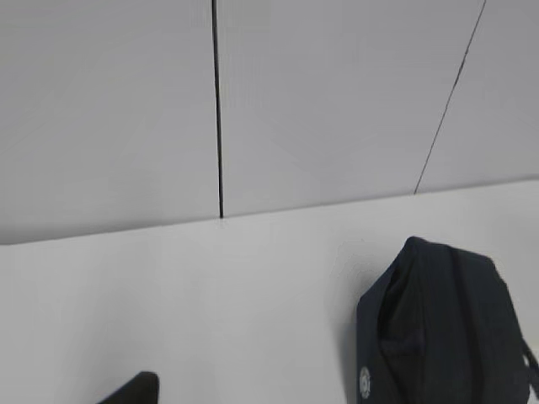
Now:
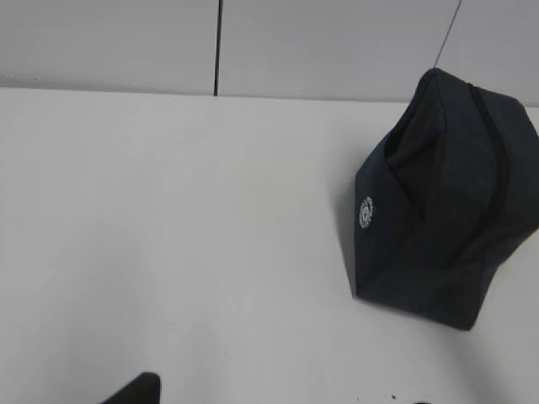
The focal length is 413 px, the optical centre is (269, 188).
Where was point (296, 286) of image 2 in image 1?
out of view
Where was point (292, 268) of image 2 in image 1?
out of view
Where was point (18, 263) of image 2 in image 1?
out of view
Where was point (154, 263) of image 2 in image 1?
out of view
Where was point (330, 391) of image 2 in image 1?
out of view
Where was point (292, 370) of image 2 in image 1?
out of view
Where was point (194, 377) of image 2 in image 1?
out of view
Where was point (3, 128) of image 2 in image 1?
[55, 291]
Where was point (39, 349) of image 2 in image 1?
out of view
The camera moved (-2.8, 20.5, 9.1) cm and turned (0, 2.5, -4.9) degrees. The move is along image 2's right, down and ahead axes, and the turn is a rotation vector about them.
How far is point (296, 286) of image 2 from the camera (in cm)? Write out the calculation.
Match in image 1: out of view, so can't triangulate
Depth by eye ~ 43.3 cm
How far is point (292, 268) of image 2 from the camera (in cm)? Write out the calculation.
Match in image 1: out of view, so can't triangulate
Depth by eye ~ 44.8 cm
